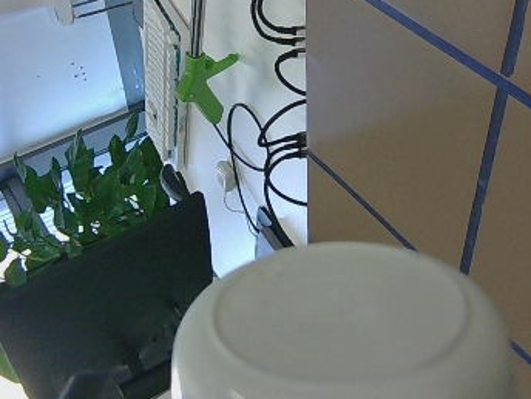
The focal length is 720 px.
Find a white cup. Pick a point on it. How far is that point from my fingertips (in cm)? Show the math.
Where the fingertips would meet: at (327, 385), depth ≈ 16.0 cm
White cup: at (341, 367), depth ≈ 11.6 cm
Forward = object depth - fingertip depth = 11.6 - 16.0 = -4.4 cm
Right of the fingertips ≈ -0.1 cm
Down from the fingertips ≈ -1.9 cm
Total distance = √(forward² + right² + down²) = √((-4.4)² + (-0.1)² + (-1.9)²) = 4.8 cm
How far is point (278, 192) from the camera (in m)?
0.936
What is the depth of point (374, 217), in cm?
74.1
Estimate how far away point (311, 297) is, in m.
0.131
